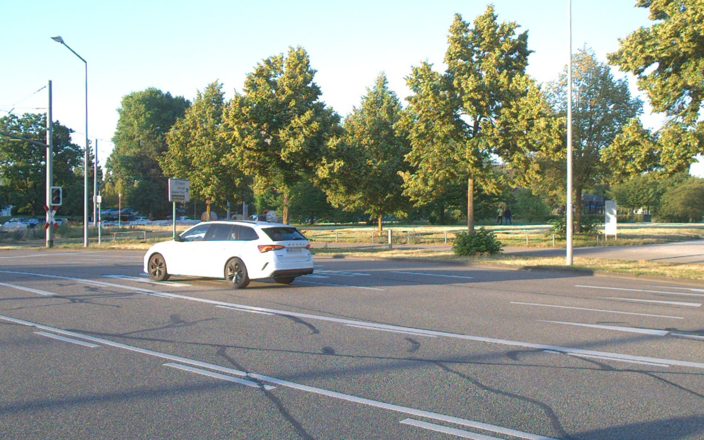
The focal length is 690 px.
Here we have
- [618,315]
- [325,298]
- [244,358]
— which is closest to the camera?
[244,358]

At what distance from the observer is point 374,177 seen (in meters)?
40.0

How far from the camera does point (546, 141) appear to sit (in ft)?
84.6

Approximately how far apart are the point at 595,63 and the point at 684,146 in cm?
1331

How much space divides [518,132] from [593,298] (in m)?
13.8

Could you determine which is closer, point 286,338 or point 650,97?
point 286,338

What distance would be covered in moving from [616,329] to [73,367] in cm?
729

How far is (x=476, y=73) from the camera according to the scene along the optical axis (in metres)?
26.5

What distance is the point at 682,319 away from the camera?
11185 millimetres

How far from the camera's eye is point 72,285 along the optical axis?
15.7 metres

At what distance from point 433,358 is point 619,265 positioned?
16.6 metres

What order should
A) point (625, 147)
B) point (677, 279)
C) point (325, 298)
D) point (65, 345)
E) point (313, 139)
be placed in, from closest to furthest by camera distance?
point (65, 345), point (325, 298), point (677, 279), point (625, 147), point (313, 139)

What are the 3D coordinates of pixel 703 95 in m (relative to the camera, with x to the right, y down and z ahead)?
(11.01, -3.74, 21.64)

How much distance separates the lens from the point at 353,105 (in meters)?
40.3

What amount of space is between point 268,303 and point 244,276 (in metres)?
2.67

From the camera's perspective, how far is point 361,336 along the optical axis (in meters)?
9.04

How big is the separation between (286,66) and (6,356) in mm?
26667

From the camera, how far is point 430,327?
33.0ft

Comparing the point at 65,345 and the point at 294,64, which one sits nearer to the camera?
the point at 65,345

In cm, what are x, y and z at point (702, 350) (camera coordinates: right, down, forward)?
(432, 152, 854)

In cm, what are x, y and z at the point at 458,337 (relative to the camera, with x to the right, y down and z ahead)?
(141, 147, 908)

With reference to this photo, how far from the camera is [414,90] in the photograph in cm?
2568

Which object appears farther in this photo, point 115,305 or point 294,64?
point 294,64
